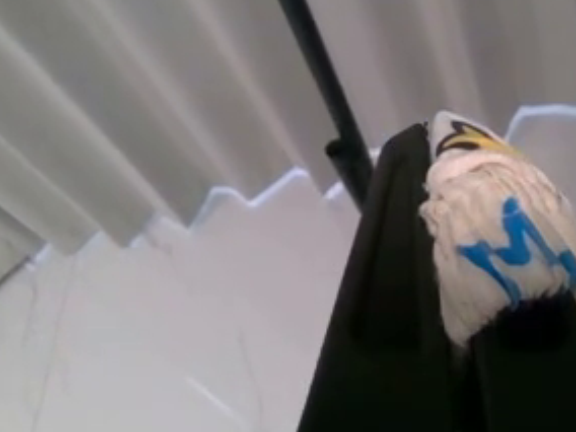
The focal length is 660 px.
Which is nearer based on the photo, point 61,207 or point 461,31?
point 461,31

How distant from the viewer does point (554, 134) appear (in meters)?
1.42

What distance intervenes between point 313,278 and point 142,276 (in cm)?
43.7

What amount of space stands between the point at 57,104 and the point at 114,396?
62.6 centimetres

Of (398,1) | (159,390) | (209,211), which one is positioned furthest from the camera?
(209,211)

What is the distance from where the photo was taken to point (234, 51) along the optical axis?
1.32m

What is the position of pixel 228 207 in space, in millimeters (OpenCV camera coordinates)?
(-140, -22, 1661)

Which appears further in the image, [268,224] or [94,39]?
[268,224]

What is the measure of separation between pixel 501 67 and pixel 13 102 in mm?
1001

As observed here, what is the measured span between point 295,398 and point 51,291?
0.73m

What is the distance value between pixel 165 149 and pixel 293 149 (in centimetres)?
29.1

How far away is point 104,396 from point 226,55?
30.36 inches

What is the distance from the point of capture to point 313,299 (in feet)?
4.71

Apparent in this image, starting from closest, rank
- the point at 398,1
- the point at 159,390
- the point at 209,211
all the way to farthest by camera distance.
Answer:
1. the point at 398,1
2. the point at 159,390
3. the point at 209,211

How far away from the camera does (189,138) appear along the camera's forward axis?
1.53 m

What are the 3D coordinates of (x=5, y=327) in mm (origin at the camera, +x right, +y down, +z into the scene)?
(-674, 266, 1710)

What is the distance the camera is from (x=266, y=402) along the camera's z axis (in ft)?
4.44

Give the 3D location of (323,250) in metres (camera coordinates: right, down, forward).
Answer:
(0.085, 0.077, 1.494)

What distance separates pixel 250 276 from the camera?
1530mm

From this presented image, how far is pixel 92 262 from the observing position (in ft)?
5.66

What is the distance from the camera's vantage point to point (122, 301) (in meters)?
1.62

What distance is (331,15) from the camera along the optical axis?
124.4 cm
